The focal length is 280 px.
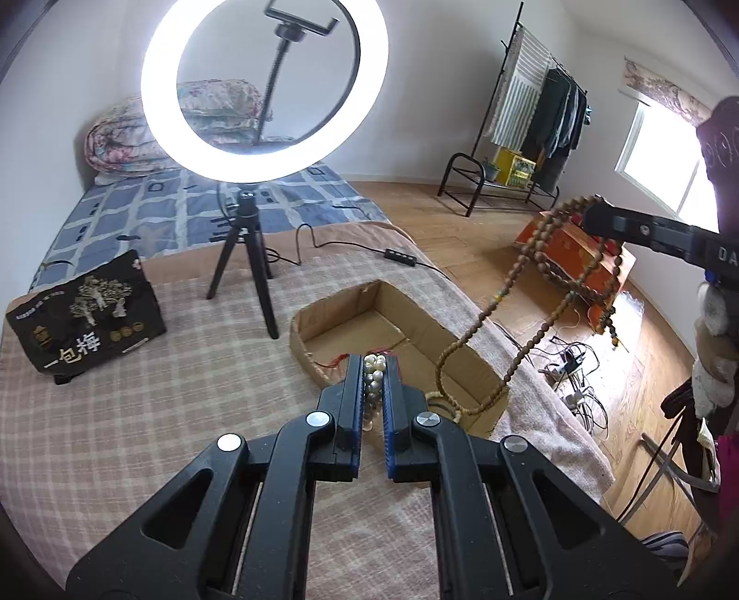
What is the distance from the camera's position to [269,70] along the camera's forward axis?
1082 mm

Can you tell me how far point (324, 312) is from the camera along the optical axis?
387 millimetres

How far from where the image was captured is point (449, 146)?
6.532ft

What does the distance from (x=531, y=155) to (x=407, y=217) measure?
1470mm

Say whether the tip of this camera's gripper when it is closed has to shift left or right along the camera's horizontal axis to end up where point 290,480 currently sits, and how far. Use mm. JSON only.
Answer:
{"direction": "left", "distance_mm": 19}

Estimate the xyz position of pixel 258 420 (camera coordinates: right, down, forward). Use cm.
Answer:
(-13.0, 15.0, 28.8)

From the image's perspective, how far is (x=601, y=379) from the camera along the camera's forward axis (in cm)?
90.3

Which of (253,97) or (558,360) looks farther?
(558,360)

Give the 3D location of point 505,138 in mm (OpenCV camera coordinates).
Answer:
(963, -1088, 1657)

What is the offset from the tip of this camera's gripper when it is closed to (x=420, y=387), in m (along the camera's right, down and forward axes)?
(0.068, 0.096, 0.238)

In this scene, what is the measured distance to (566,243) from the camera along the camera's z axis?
1.331m

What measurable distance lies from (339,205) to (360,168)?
119.1 cm

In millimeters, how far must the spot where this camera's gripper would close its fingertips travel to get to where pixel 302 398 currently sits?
231

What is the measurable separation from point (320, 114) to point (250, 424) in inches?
64.67

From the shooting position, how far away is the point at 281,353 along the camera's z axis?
367 millimetres

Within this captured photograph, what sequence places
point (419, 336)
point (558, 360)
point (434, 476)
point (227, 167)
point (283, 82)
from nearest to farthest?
point (434, 476), point (227, 167), point (419, 336), point (558, 360), point (283, 82)

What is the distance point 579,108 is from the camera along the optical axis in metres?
1.487

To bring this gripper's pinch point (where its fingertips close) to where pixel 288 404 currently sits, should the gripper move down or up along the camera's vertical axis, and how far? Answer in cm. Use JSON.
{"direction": "down", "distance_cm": 10.2}

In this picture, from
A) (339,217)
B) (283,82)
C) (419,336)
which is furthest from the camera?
(283,82)

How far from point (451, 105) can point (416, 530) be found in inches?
90.07

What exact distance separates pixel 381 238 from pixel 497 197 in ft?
7.416

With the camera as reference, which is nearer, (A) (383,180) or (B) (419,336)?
(B) (419,336)

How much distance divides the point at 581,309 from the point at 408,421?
1698 mm

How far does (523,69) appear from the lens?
1.285 metres

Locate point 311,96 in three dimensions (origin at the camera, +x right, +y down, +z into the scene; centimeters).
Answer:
(-32.9, -109.4, 130.4)

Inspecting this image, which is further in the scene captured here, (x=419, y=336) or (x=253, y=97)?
(x=253, y=97)

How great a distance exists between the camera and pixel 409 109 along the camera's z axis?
1.626 meters
